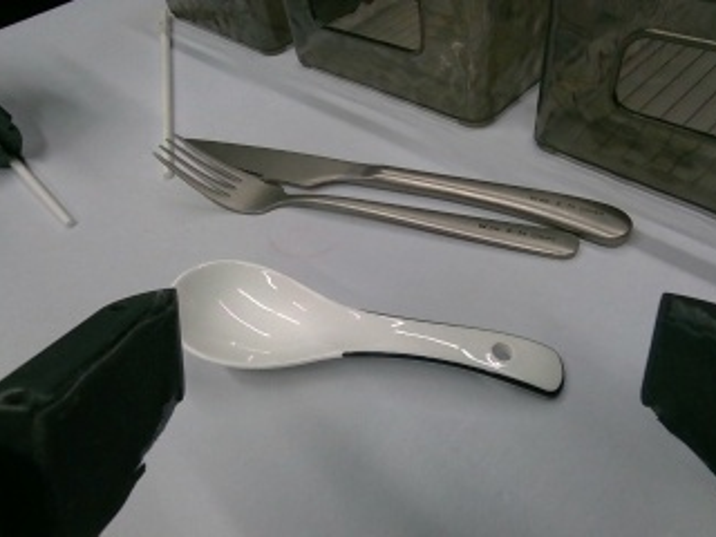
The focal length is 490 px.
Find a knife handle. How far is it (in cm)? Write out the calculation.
Pixel: (591, 218)
Opposite edges: (367, 166), (630, 231)
Size in pixels = sqrt((630 - 367)**2 + (231 - 166)**2) = 271 px
True size ~ 11.3 cm
Distance = focal length * true size / size in pixels = 490 * 11.3 / 271 = 20.4 cm
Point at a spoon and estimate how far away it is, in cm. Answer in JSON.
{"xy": [262, 323], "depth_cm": 17.6}
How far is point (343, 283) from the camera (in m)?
0.192
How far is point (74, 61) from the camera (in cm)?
39.1
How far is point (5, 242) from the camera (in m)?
0.249
